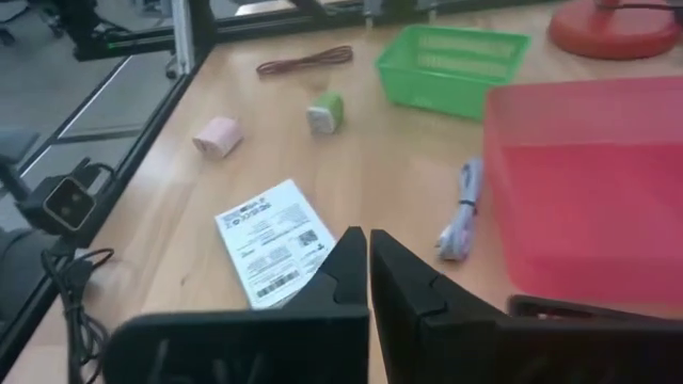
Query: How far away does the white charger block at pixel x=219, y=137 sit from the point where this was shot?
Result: roughly 40.0 centimetres
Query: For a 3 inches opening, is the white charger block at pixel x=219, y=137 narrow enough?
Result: yes
